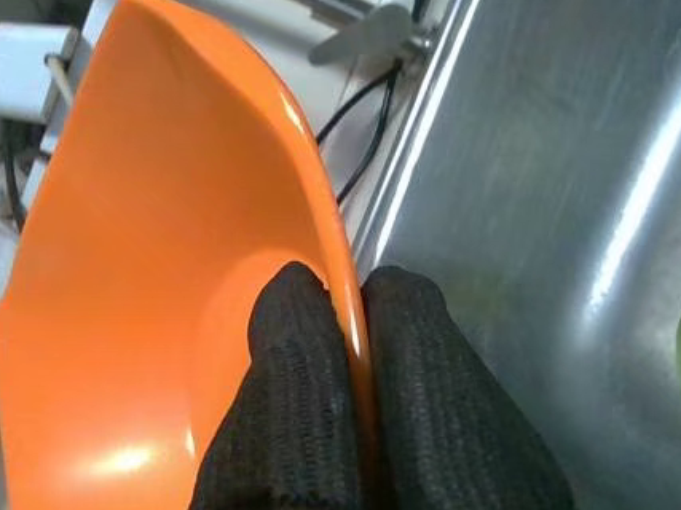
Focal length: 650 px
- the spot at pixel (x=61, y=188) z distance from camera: 21.1 centimetres
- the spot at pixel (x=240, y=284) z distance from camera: 19.0 centimetres
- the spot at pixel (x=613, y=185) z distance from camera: 43.8 centimetres
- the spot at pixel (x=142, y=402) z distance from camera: 22.7 centimetres
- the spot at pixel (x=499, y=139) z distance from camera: 43.0 centimetres
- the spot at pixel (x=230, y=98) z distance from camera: 12.5 centimetres
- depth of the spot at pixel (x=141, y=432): 22.5 centimetres
